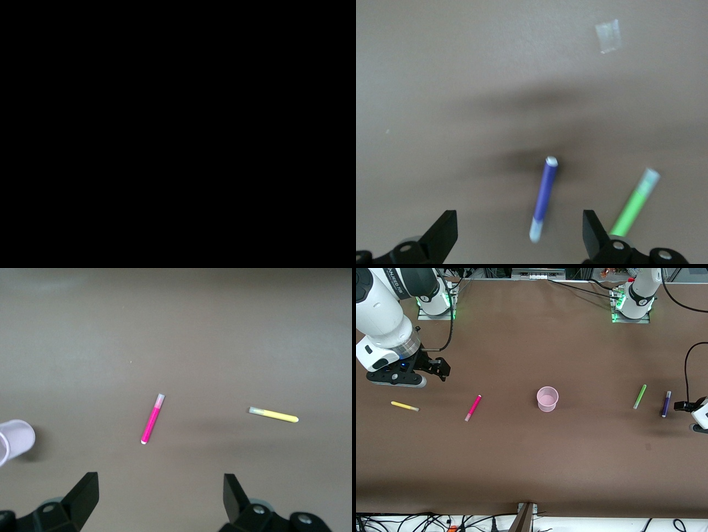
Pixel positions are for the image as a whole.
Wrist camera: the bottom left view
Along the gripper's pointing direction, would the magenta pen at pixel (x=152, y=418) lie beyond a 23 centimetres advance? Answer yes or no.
Yes.

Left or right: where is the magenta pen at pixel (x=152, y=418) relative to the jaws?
Left.

